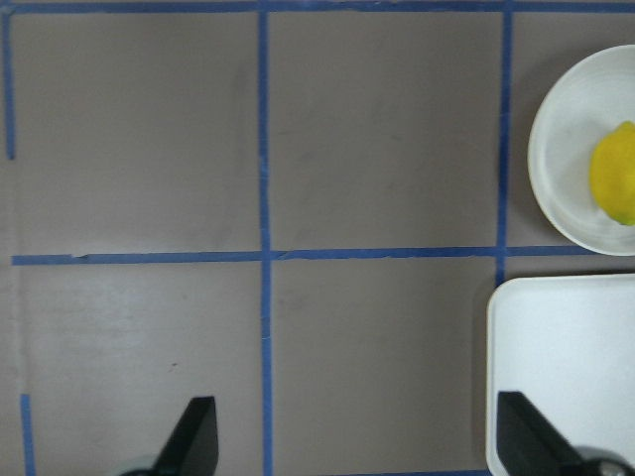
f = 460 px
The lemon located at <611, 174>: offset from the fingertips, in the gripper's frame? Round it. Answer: 10in to the right, 4in up, 10in forward
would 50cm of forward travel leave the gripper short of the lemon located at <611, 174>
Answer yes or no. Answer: No
